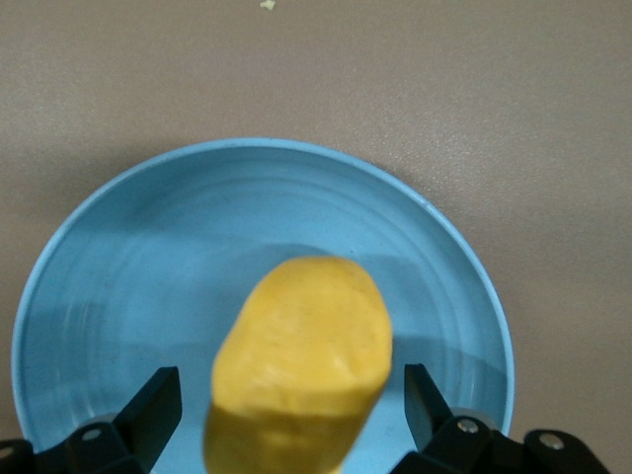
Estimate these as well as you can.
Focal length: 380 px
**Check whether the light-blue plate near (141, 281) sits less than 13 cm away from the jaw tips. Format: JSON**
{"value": true}

